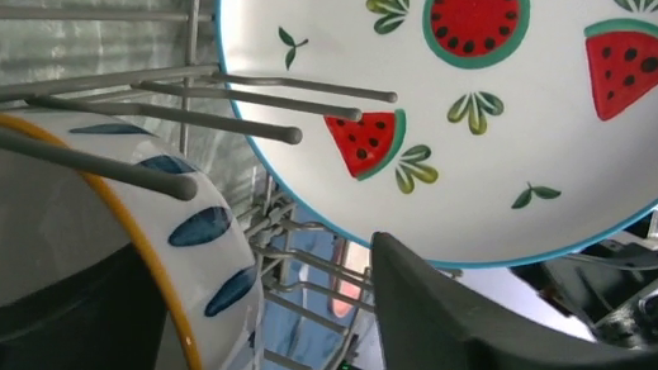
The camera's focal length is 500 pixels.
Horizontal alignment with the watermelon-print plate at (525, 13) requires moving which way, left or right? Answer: right
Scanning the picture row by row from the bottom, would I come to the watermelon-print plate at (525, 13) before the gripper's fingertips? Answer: no
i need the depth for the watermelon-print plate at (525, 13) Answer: roughly 19.6 cm
